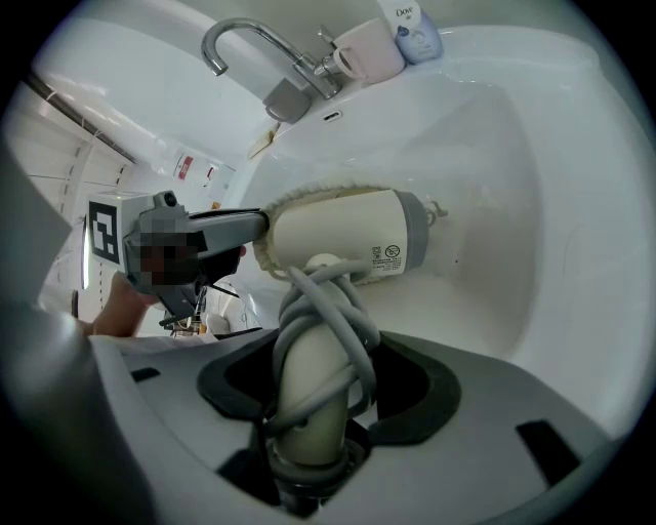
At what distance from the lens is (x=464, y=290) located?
0.152 meters

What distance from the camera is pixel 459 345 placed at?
13.9cm

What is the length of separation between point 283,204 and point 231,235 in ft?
0.183

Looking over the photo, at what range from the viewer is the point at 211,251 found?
11.8 cm

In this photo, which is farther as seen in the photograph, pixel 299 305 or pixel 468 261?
pixel 468 261

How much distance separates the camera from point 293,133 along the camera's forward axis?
0.337 metres

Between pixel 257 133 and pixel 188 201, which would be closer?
pixel 257 133

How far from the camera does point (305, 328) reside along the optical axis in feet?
0.223

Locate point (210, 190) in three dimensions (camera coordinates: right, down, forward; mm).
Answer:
(-978, -567, 1055)

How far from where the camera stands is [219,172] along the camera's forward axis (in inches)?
40.64

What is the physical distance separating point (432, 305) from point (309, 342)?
0.596 feet

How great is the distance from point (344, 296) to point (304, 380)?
4.4cm

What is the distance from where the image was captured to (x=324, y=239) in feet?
0.341

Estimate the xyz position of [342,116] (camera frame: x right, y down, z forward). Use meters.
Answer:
(0.031, -0.284, 0.246)

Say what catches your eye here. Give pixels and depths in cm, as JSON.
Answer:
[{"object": "hair dryer", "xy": [342, 241], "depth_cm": 10.2}]

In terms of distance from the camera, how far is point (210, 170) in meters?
1.005

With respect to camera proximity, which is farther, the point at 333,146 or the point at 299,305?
the point at 333,146

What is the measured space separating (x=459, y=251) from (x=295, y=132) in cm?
43.8
